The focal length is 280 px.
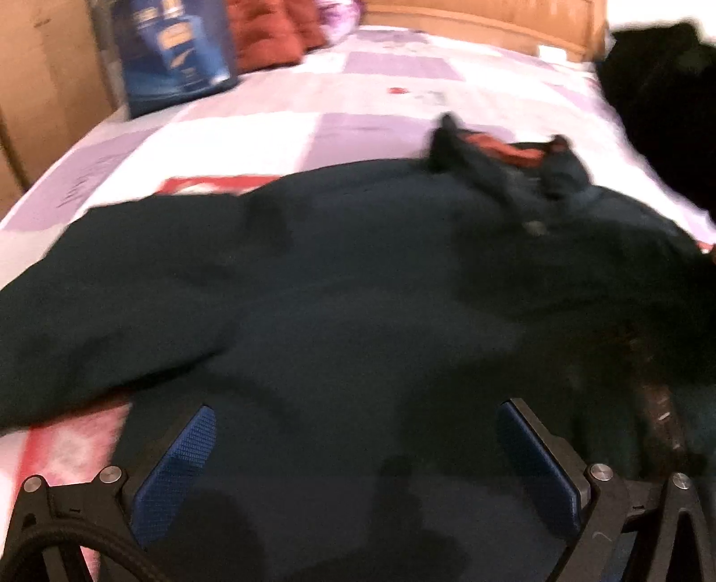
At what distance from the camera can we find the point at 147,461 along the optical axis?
0.057 m

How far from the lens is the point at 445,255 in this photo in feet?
0.572

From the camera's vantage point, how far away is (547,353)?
13.6 centimetres

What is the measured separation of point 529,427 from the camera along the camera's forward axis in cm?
7.4

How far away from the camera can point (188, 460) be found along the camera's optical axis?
0.072m

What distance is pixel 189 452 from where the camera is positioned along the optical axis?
7.4 cm

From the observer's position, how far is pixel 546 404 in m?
0.121

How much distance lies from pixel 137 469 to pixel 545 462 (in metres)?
0.116

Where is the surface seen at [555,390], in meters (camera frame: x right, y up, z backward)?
(0.111, -0.048, -0.124)

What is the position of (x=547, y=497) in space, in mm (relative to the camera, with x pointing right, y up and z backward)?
(56, -56, -54)

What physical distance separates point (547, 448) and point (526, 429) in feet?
0.038

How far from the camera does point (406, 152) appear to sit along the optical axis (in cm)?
27.5
